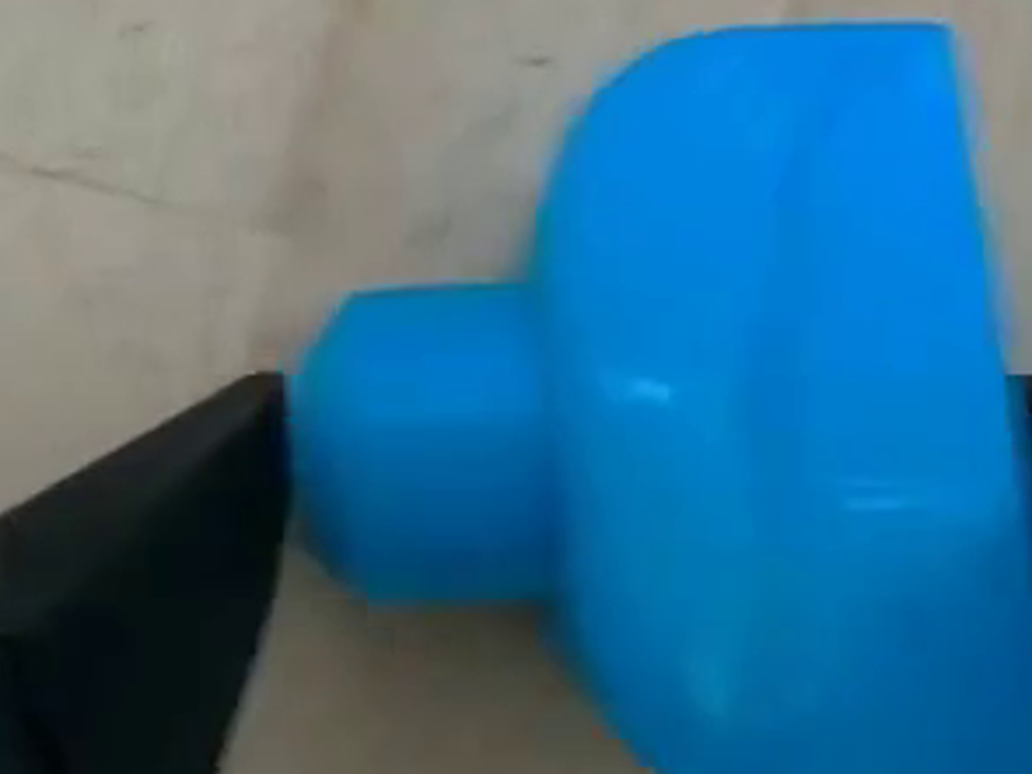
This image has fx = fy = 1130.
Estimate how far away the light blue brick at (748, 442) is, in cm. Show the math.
Real size: about 5.7 cm
Opposite edges: (301, 518), (1015, 397)
Apparent size = sqrt((1015 - 301)^2 + (518 - 397)^2) = 724 px
Depth = focal length * real size / apparent size = 1130 * 5.7 / 724 = 8.9 cm
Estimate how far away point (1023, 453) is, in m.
0.09
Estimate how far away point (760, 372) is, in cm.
8.3
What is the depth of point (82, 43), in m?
0.12
